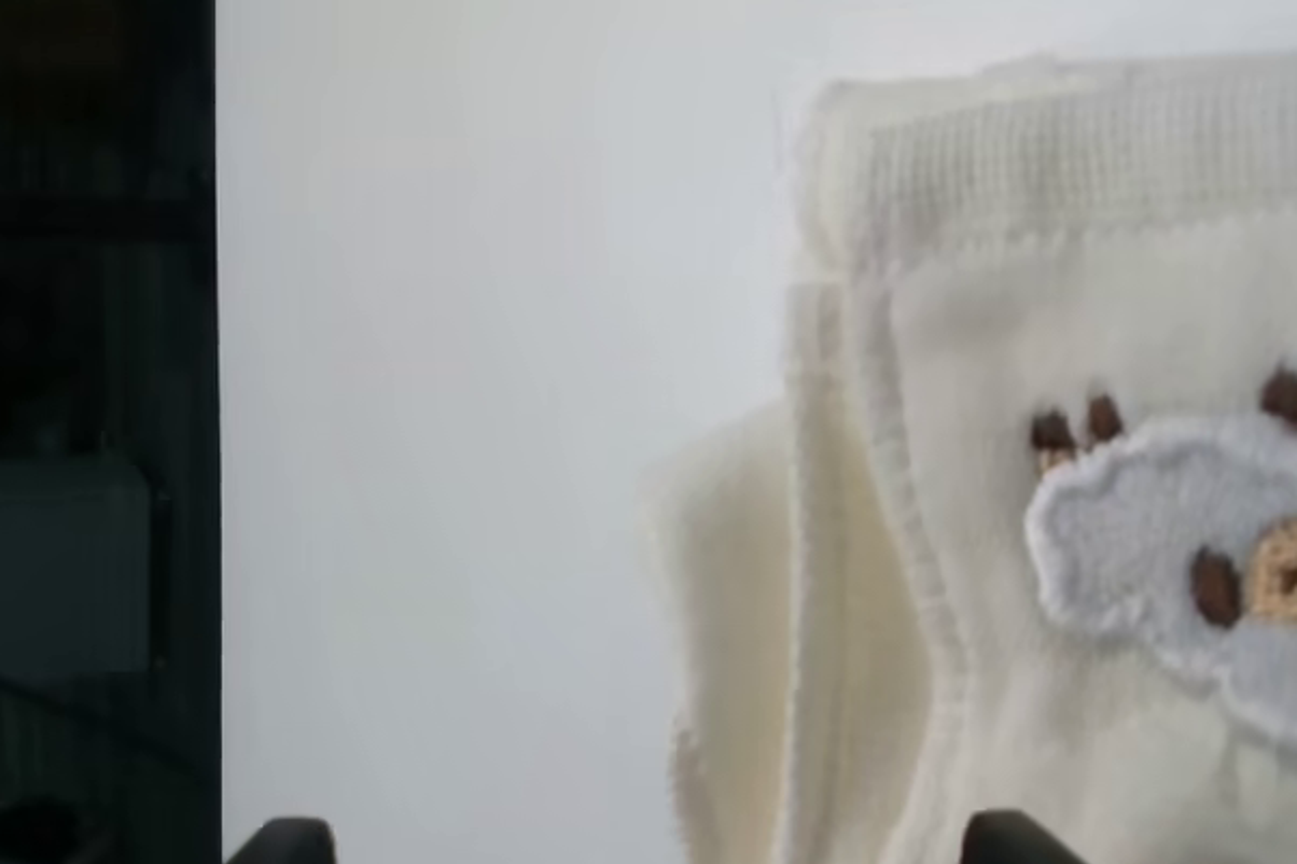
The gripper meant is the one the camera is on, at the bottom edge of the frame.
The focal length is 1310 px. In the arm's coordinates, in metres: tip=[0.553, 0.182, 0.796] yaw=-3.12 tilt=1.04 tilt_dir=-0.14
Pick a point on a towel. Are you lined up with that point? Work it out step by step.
Towel: at (994, 692)
Where the gripper would land if it went straight down: (971, 747)
Offset right in the image ≈ 0.002 m
Offset up in the image ≈ 0.007 m
Image right, in the arm's axes = (cos(yaw), sin(yaw)) = (cos(-3.12), sin(-3.12)) = (-1.000, -0.022)
Image up, in the arm's axes = (-sin(yaw), cos(yaw)) = (0.022, -1.000)
Move = offset right * image right + offset up * image up = 0.002 * (-1.000, -0.022) + 0.007 * (0.022, -1.000) = (-0.002, -0.007) m
Target = tip + move = (0.553, 0.182) + (-0.002, -0.007) = (0.551, 0.175) m
Distance to move = sqrt((-0.002)^2 + (-0.007)^2) = 0.007 m
Lined up (within 0.02 m)? 0.007 < 0.02, so yes
